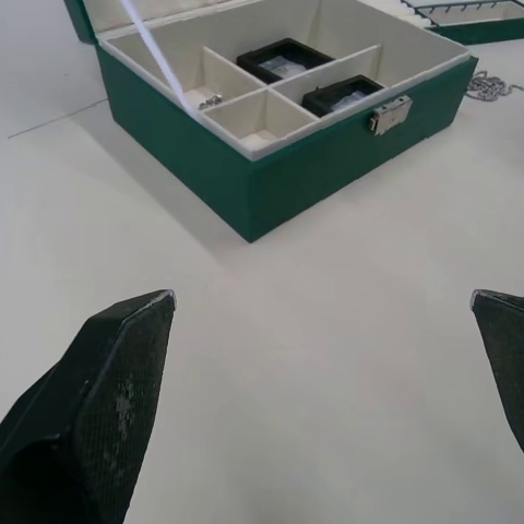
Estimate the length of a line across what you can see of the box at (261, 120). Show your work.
Physical span ≈ 26.1 cm
Edges: (116, 120), (452, 120)
Span in pixels = 452 - 116 = 336 px
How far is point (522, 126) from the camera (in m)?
0.367
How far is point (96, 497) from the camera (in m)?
0.061
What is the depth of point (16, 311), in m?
0.215
